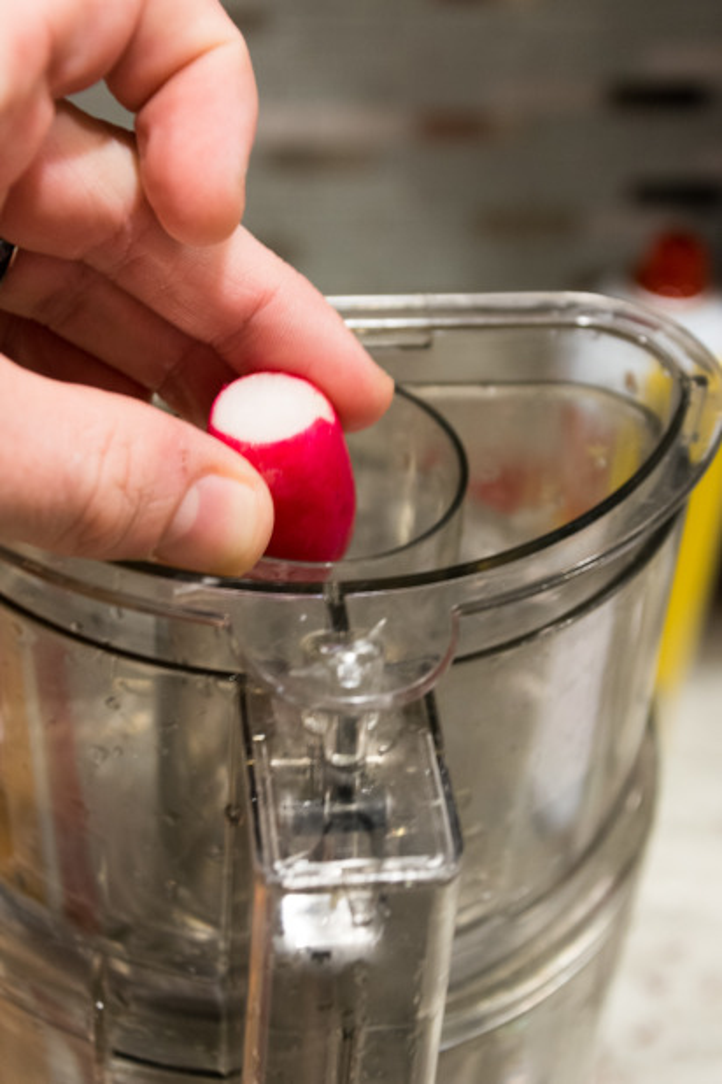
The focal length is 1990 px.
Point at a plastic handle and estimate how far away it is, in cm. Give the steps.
Location: (349, 897)
Edges: (346, 1083), (349, 718)
Apparent size = √((349 − 346)² + (1083 − 718)²) = 365 px
Physical size ≈ 5.8 cm
Depth = focal length × physical size ÷ apparent size = 1990 × 5.8 ÷ 365 = 31.6 cm
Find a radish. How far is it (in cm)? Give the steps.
Location: (293, 460)
Edges: (253, 374), (337, 560)
Apparent size = √((337 − 253)² + (560 − 374)²) = 204 px
Physical size ≈ 3.7 cm
Depth = focal length × physical size ÷ apparent size = 1990 × 3.7 ÷ 204 = 36.1 cm
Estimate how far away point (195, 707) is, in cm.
34.8
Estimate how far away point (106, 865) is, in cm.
36.5
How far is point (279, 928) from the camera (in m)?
0.311
